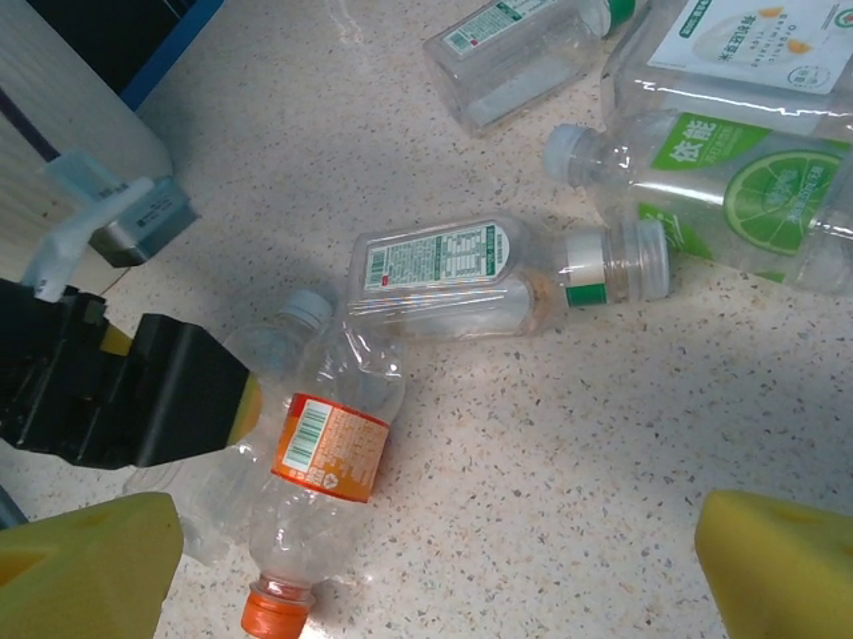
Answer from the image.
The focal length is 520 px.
Input: Which way must the camera pan, right or left, for the lime-labelled bottle near (748, 199) to arrive at the middle of the frame?
Output: right
Input: Would the horizontal pixel coordinate of the centre be smaller than that of the lime-labelled bottle near (748, 199)?
Output: yes
